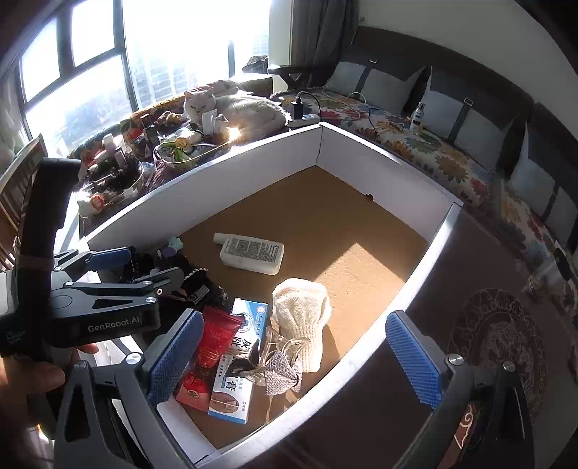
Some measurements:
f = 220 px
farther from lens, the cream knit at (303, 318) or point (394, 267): point (394, 267)
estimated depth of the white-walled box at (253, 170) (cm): 35.6
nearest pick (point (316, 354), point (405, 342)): point (405, 342)
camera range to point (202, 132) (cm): 61.7
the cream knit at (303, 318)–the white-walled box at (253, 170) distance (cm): 25.6
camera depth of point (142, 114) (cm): 74.6
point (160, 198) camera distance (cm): 26.3
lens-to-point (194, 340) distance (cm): 9.8
